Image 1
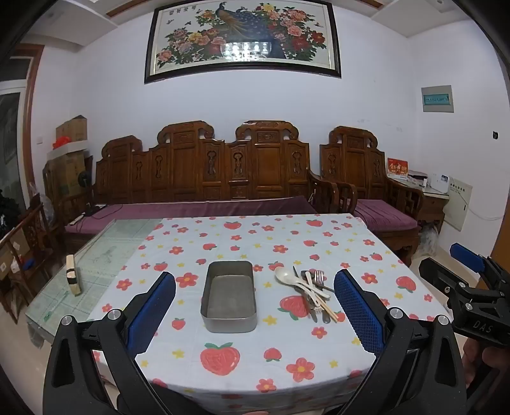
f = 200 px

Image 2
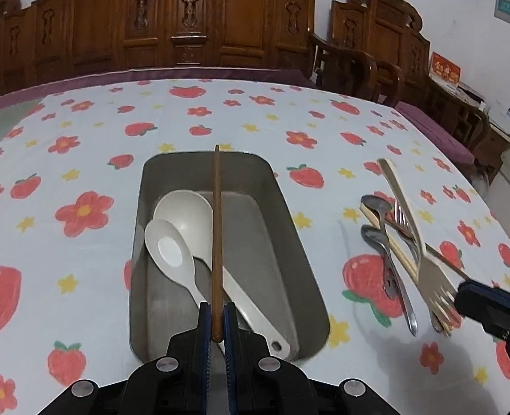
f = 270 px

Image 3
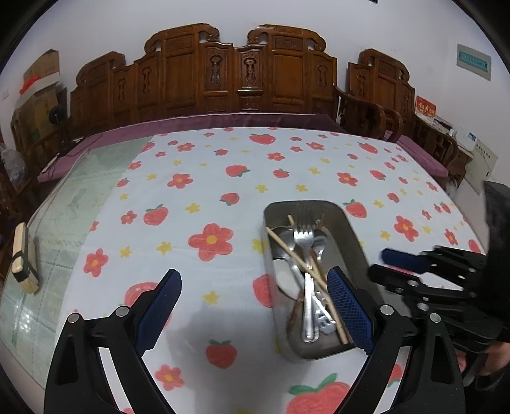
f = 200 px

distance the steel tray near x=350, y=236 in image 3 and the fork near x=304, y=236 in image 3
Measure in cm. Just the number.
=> 6.7
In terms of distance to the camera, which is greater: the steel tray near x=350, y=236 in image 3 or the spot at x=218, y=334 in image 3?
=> steel tray near x=350, y=236 in image 3
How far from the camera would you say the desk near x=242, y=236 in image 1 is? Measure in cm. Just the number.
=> 79.2
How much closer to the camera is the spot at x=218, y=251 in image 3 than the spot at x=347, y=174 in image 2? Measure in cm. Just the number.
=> 11.1
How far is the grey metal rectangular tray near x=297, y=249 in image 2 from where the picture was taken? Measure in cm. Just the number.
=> 20.9
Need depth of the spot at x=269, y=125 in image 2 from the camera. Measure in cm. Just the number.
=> 46.7
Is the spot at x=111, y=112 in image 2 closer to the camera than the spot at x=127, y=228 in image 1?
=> Yes.
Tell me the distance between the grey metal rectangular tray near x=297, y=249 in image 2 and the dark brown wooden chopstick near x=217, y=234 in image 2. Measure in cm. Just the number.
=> 7.5
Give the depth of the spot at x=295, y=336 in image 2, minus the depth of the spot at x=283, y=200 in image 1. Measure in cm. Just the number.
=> -134.5
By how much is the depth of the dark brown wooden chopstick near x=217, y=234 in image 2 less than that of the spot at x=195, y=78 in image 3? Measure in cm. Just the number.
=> 83.0
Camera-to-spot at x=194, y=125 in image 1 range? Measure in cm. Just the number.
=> 147.7
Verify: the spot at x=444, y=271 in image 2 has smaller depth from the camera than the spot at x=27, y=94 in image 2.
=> Yes.
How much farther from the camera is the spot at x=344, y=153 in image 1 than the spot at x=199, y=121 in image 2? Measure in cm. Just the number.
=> 110.7
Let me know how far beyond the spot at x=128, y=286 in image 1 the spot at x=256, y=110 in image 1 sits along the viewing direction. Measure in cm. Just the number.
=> 98.6
